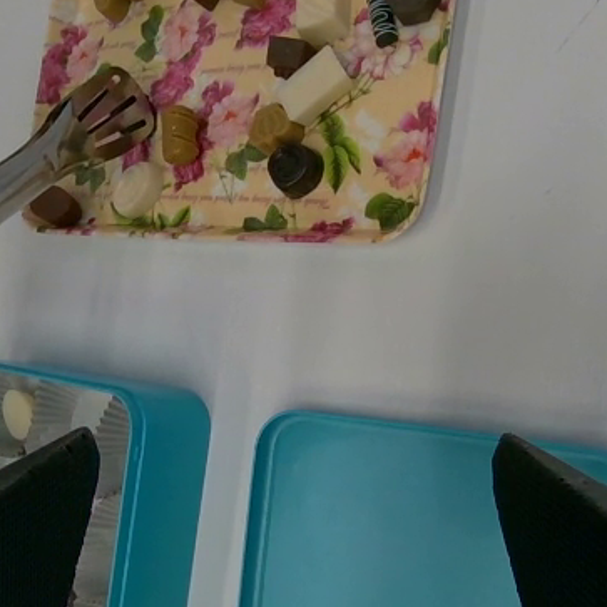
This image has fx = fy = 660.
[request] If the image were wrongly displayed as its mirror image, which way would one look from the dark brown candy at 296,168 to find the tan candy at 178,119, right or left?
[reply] Right
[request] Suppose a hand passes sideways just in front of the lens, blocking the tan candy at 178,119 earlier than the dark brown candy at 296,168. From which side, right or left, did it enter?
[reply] Left
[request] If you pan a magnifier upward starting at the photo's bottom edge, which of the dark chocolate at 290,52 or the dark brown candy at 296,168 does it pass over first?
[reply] The dark brown candy
